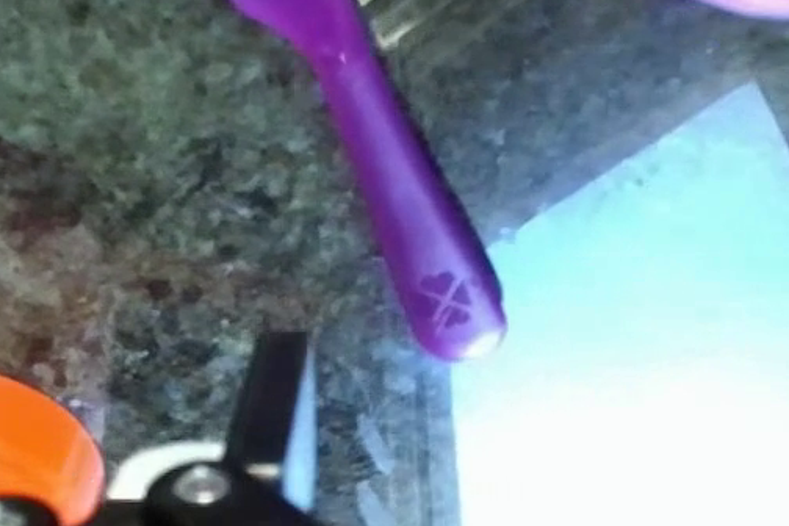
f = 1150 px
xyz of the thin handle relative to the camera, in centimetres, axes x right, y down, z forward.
(0.8, 0.5, 26.0)
